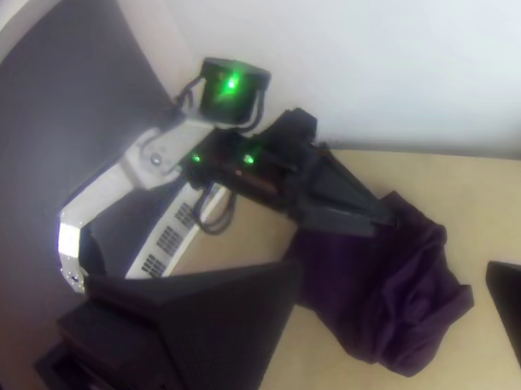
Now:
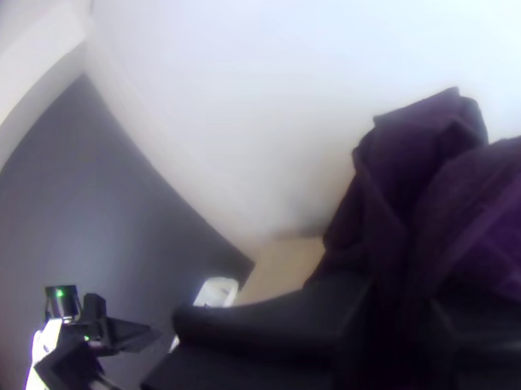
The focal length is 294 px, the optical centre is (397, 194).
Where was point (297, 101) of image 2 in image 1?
[326, 36]
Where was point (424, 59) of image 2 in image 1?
[436, 33]
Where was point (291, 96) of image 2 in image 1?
[322, 31]
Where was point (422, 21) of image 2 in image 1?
[442, 8]
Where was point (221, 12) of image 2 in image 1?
out of view
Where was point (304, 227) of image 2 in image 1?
hidden
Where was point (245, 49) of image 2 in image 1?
out of view
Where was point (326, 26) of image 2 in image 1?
out of view
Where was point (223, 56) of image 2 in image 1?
out of view
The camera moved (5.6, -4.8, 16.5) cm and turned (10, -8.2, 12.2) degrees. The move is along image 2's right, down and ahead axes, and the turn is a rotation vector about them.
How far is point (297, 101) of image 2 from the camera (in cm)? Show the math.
Same point in image 1: (326, 36)
Lens distortion: too large to triangulate
Depth: about 53.8 cm
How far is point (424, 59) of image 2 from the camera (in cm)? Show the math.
Same point in image 1: (436, 33)
Lens distortion: too large to triangulate
Depth: about 40.4 cm
